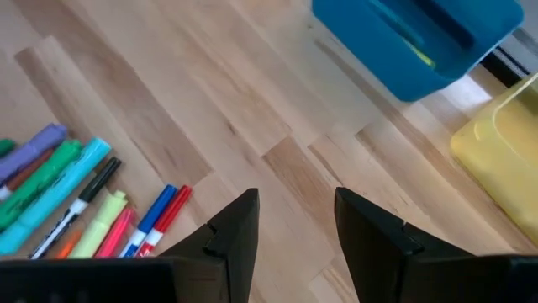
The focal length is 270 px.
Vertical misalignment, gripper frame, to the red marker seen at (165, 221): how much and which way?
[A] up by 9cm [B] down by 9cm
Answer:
B
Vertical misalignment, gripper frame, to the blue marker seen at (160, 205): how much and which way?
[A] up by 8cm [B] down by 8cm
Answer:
B
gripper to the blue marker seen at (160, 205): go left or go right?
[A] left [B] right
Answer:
A
